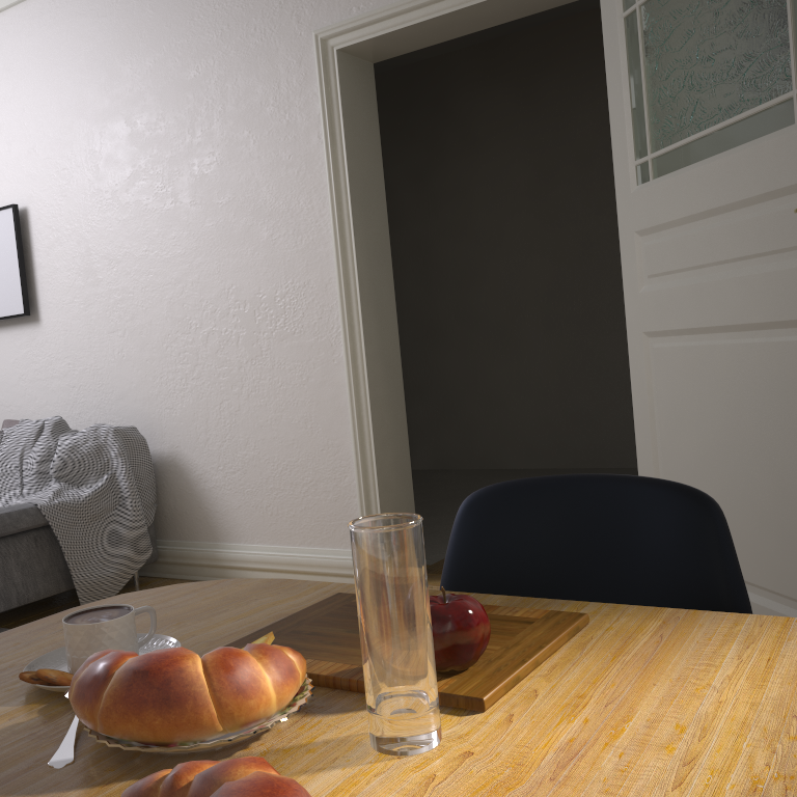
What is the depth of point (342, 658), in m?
0.76
